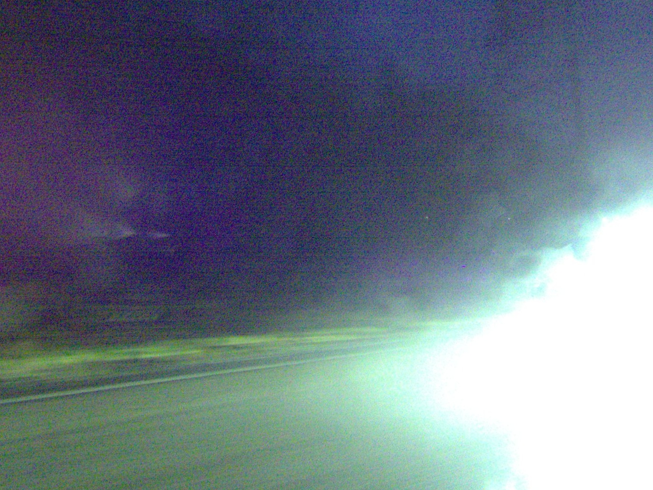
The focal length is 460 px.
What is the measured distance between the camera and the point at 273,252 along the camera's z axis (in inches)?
503

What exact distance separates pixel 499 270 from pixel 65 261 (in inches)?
530

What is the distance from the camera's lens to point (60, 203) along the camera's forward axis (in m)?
11.7

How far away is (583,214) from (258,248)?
2038cm

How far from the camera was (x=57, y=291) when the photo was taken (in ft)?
28.1

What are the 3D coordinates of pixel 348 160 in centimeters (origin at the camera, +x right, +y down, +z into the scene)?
(63, -238, 1358)

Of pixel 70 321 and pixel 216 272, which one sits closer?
pixel 70 321

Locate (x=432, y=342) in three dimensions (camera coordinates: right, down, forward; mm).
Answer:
(1807, 1598, 7938)

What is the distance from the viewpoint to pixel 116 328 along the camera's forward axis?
826 centimetres

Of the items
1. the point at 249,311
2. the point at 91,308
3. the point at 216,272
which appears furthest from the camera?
the point at 216,272

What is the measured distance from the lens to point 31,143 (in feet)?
29.8

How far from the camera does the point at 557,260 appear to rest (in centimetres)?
1890

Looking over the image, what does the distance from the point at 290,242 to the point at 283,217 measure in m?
1.29

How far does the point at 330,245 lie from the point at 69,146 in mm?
7310

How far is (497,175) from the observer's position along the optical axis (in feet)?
60.8

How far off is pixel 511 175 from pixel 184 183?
13.3 meters

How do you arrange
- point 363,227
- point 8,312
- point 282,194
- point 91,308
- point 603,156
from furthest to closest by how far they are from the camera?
point 603,156
point 363,227
point 282,194
point 91,308
point 8,312

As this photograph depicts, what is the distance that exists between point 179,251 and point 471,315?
7600mm

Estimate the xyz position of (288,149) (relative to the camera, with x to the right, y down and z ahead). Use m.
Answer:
(-1.01, -2.47, 12.49)

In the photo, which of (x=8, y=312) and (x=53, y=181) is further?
(x=53, y=181)

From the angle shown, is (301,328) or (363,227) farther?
(363,227)

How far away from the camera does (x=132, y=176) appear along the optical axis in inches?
447

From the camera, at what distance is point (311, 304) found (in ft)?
36.5
